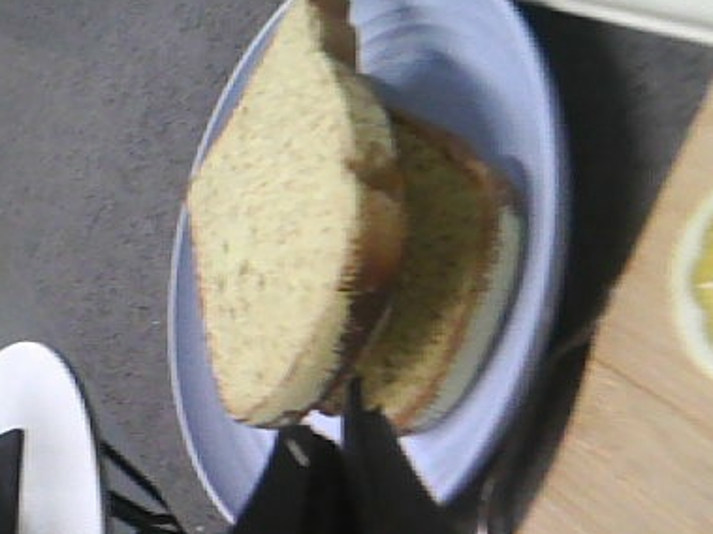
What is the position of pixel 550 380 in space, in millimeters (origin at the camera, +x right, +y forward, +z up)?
(57, 278, -34)

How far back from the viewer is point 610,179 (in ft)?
0.905

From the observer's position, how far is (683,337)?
234 millimetres

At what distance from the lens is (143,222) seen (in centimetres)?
52.2

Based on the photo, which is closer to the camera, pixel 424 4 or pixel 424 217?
pixel 424 217

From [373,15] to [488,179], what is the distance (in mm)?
107

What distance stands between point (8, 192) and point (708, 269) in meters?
0.609

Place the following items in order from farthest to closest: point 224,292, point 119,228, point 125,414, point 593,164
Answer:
point 119,228 > point 125,414 > point 224,292 > point 593,164

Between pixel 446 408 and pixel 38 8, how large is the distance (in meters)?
0.570

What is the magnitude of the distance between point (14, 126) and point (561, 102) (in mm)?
556

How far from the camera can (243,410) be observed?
0.299 meters

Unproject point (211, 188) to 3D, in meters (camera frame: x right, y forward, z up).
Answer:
(-0.056, 0.357, 0.030)

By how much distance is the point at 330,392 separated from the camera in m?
0.288

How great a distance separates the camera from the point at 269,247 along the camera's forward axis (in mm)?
307

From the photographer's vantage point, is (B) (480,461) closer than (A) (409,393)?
Yes

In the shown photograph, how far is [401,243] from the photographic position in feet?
0.903

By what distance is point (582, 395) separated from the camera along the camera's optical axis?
0.848ft

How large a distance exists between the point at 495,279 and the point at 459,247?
0.048 feet

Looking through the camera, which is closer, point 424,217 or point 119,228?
point 424,217

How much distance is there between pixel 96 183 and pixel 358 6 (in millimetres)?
285

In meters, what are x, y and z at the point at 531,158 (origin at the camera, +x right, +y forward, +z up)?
(0.054, 0.288, 0.034)

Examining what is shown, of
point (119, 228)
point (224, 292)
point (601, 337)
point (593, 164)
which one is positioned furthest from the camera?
point (119, 228)

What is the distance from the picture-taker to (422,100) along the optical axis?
345mm
